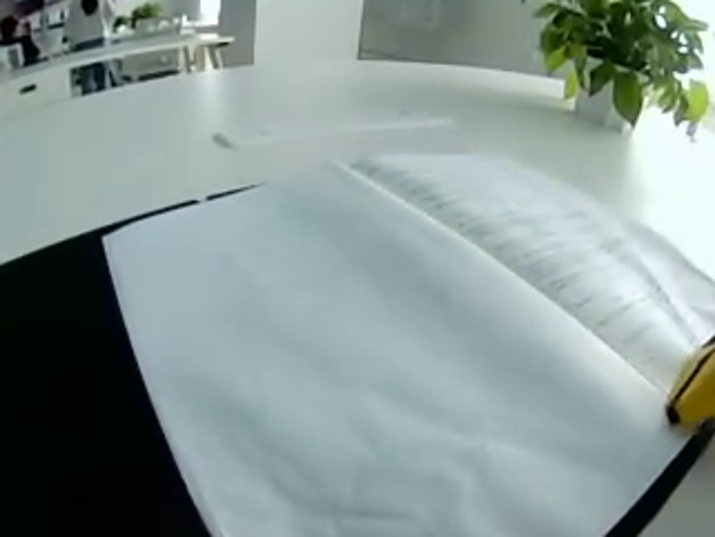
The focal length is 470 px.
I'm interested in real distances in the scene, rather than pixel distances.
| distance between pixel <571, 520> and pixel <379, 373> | 92 millimetres |
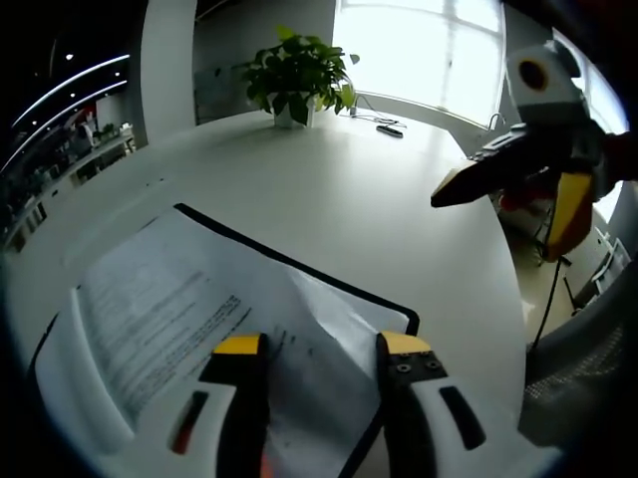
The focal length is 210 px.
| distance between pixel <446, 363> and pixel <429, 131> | 1142 millimetres |
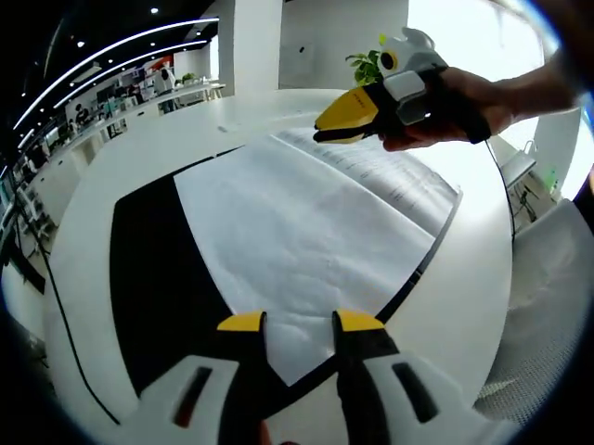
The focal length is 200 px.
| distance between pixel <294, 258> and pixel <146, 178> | 285 millimetres |
